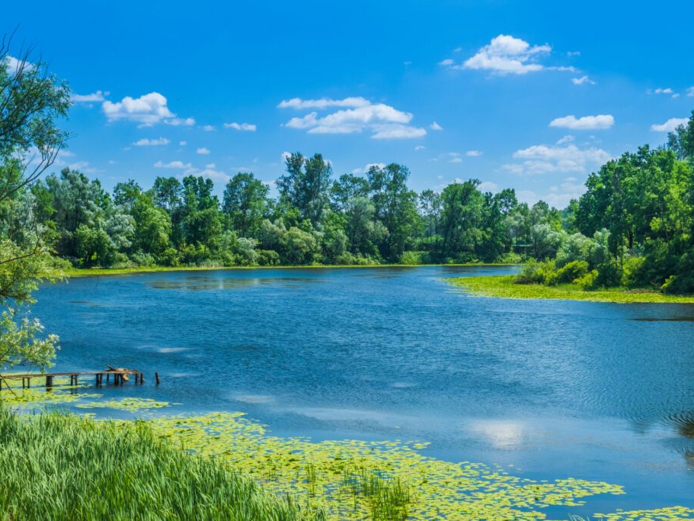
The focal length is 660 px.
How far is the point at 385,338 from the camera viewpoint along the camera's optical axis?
39.8m

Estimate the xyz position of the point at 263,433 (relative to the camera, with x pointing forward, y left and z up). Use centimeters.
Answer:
(1984, 252, -520)

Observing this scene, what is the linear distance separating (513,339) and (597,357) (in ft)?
21.3

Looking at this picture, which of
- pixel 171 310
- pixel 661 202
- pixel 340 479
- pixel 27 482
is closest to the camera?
pixel 27 482

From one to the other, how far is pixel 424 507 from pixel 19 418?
1051 centimetres

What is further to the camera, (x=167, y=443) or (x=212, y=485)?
(x=167, y=443)

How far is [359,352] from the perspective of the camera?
1369 inches

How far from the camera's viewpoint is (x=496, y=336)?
39894mm

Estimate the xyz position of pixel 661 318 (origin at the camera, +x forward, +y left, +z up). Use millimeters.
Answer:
(45165, -21726, -4001)

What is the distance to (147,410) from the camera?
22876 mm

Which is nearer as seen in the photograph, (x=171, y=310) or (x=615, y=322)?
(x=615, y=322)

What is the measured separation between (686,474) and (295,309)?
41.6 metres

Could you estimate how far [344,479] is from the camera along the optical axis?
50.6 feet

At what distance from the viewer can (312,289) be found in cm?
7745

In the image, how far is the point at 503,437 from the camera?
19819 millimetres

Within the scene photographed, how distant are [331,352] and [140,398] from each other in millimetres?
12210

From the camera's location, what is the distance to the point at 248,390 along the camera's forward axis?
2635 cm

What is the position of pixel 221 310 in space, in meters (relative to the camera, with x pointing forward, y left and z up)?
(55.14, 10.48, -4.13)

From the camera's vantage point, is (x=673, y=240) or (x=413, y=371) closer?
(x=413, y=371)

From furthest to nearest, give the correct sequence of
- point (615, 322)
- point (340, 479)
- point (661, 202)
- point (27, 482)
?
point (661, 202), point (615, 322), point (340, 479), point (27, 482)

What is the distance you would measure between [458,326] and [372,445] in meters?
26.2

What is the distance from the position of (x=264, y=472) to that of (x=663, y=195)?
68666 mm

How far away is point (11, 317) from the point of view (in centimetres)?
1908
